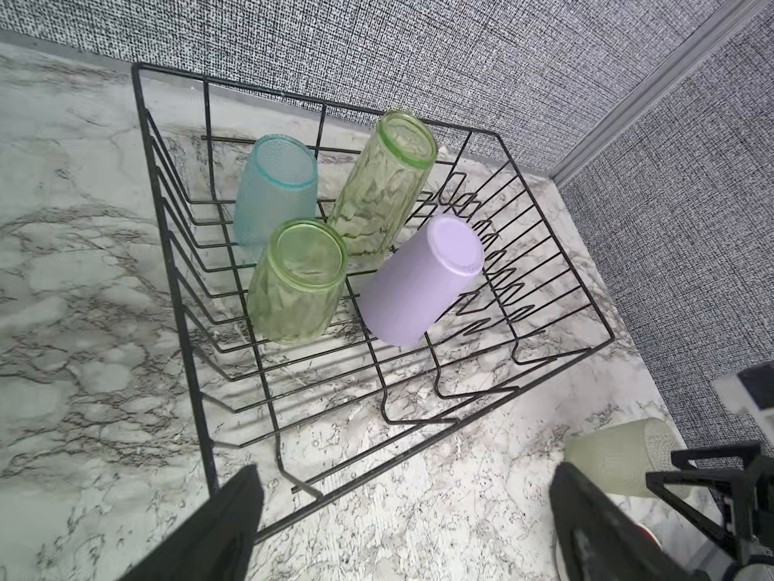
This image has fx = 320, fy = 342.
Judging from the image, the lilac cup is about 0.14 meters long.
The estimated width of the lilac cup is 0.07 meters.
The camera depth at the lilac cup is 0.27 meters.
